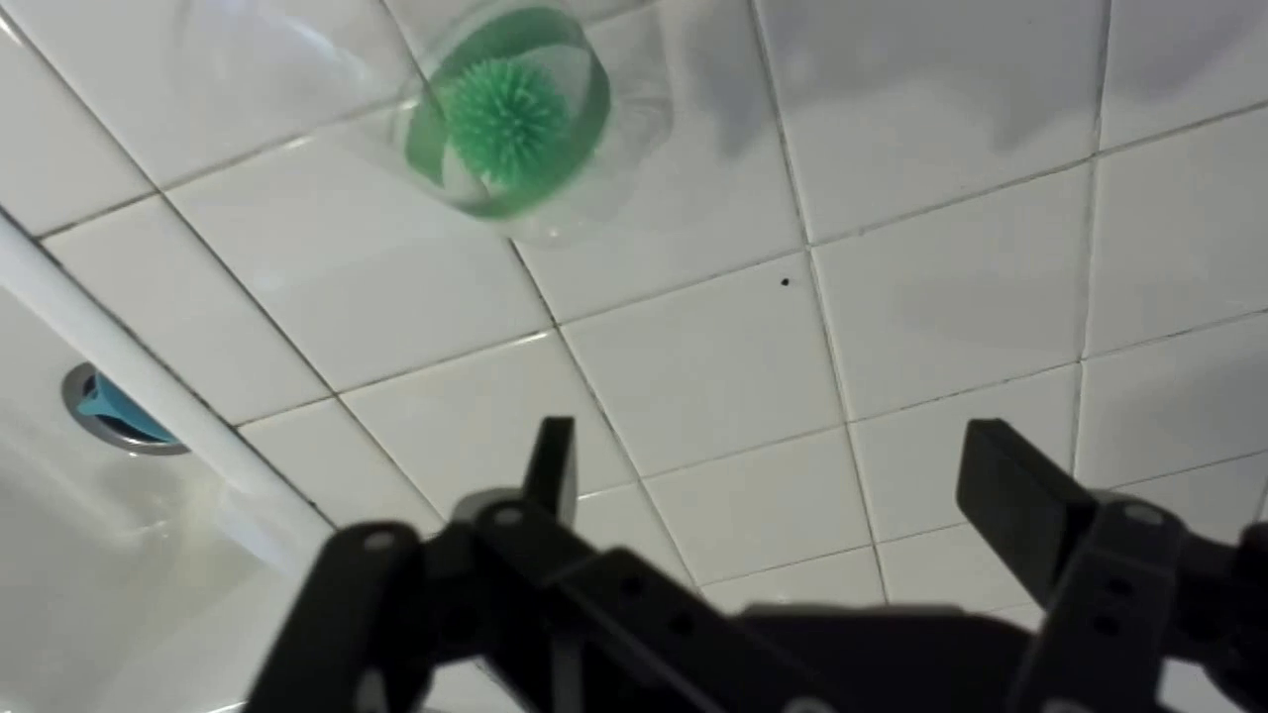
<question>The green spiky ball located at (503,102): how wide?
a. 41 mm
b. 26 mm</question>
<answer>a</answer>
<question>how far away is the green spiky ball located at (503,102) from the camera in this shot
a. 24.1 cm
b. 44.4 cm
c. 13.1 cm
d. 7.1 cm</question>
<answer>a</answer>
